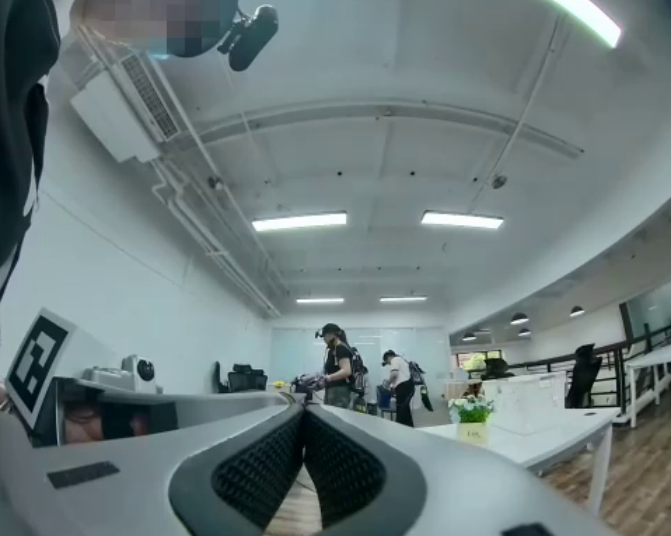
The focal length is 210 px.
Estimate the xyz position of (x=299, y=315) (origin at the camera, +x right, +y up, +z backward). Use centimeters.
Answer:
(-108.2, -142.5, -612.1)

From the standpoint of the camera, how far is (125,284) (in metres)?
1.659

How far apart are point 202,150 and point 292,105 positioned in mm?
969

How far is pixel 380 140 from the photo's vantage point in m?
2.421

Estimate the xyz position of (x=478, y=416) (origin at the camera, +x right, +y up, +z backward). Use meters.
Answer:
(0.558, -0.529, -0.608)

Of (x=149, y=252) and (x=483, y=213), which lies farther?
(x=483, y=213)

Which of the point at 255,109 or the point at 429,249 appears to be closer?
the point at 255,109

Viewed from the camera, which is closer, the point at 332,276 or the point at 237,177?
the point at 237,177

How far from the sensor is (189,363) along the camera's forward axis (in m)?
2.559

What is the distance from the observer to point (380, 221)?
391.4 cm

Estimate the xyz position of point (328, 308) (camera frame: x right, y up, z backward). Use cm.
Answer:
(-19.9, -121.3, -621.5)

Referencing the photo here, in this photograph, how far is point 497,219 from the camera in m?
2.509

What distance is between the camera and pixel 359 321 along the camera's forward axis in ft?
19.887

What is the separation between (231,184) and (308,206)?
1286 mm

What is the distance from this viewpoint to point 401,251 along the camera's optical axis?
478.8 centimetres

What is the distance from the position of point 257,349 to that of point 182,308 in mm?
2880

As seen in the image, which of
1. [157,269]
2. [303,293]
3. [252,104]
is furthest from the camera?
[303,293]

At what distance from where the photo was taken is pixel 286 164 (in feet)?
8.944

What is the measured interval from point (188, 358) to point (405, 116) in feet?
13.894

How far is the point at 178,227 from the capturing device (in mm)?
2635

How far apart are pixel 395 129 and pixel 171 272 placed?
11.329 feet

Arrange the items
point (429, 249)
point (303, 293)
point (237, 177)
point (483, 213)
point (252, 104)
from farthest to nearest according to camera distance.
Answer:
point (303, 293) → point (429, 249) → point (483, 213) → point (237, 177) → point (252, 104)

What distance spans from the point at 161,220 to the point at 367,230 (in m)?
3.458
